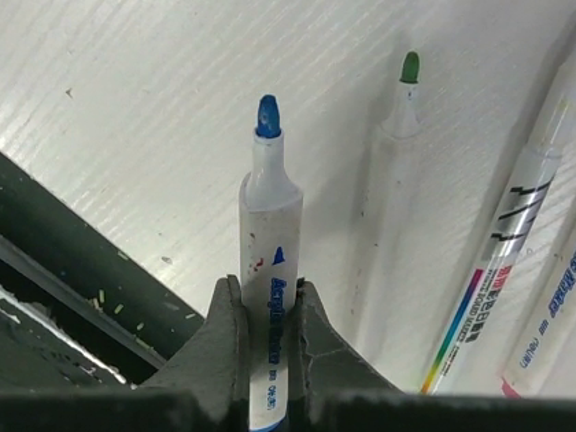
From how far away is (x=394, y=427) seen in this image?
0.109 feet

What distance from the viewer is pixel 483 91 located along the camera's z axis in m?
0.137

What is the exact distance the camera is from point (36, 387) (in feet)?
0.706

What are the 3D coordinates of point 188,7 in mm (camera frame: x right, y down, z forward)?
(-25, -52, 135)

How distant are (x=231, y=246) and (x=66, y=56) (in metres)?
0.072

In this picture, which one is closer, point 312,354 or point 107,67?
point 312,354

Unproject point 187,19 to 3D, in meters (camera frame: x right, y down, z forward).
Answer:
(-0.026, -0.050, 0.136)

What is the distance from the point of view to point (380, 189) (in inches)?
5.71

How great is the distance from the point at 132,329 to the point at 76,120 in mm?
96

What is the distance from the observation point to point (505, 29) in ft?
0.424

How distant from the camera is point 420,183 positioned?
5.97 inches

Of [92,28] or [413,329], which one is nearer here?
[92,28]

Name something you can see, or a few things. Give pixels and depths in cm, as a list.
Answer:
- white blue-tipped marker [269, 225]: 10.2 cm

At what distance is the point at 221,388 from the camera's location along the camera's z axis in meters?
0.076

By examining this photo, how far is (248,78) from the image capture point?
0.142 meters

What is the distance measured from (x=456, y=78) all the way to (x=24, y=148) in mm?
126

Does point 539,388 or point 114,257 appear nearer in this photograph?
point 539,388

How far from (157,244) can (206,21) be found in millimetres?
73
